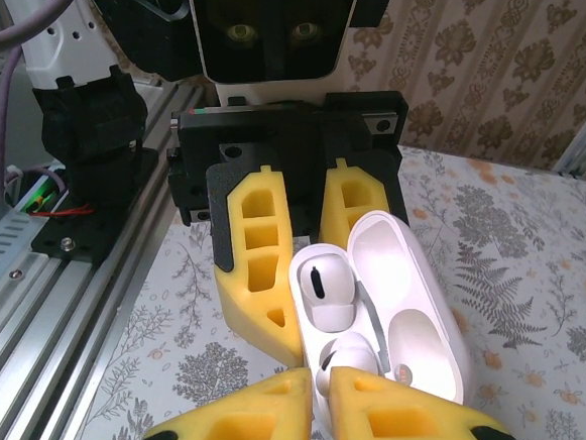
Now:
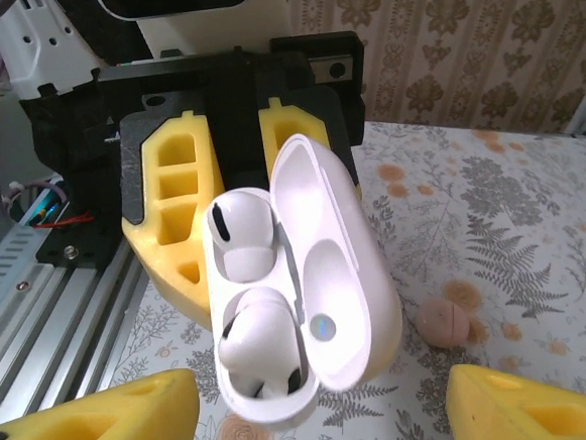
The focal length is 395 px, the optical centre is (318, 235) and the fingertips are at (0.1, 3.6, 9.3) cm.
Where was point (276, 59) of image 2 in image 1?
[339, 119]
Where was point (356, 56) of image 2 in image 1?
[400, 114]
